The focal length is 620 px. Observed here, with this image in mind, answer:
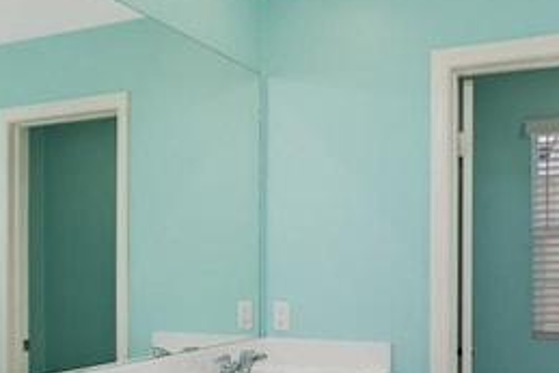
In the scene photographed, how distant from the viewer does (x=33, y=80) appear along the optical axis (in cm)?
183

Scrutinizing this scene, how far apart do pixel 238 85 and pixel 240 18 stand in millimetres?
247

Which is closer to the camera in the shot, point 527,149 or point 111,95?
point 111,95

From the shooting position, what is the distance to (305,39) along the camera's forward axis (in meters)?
2.53

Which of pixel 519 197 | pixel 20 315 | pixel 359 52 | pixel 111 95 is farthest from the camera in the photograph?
pixel 519 197

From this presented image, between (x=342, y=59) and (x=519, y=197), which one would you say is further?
(x=519, y=197)

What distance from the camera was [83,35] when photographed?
6.36ft

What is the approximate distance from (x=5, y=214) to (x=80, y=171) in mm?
284

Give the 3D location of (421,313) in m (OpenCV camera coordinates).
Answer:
(0.52, 0.46, 2.14)

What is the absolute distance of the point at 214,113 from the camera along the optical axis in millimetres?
2402

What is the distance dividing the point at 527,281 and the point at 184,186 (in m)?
1.87

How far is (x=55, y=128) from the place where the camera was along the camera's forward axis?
6.10 feet

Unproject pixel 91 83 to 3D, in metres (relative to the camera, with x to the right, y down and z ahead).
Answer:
(-0.53, -0.29, 1.98)

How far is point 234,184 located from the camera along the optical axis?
2.44m

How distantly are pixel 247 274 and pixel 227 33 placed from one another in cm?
90

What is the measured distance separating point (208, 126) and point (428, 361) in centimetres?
117

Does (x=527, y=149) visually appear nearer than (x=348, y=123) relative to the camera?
No

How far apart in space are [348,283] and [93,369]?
937mm

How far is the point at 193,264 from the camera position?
223 centimetres

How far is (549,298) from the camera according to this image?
3.00 m

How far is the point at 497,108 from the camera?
3236mm

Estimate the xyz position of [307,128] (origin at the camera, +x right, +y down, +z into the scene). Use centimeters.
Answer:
(12, -22, 247)

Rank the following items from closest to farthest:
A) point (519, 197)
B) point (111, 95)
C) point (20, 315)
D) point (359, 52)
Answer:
point (20, 315) → point (111, 95) → point (359, 52) → point (519, 197)
